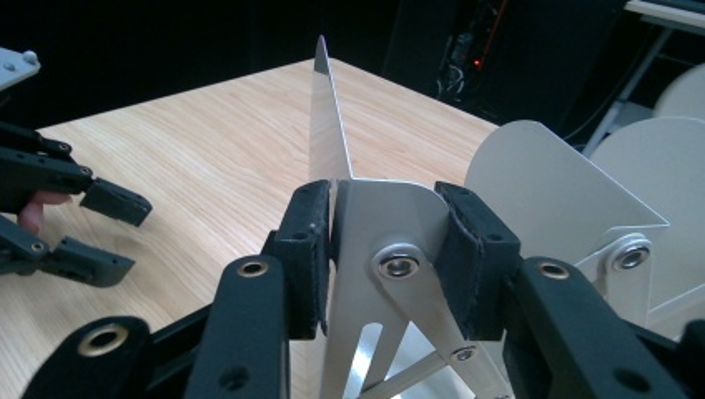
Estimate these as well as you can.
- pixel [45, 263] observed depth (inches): 7.6
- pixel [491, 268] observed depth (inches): 2.9
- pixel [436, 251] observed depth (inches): 3.7
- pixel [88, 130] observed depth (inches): 14.6
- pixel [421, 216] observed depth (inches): 3.5
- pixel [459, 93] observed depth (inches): 71.5
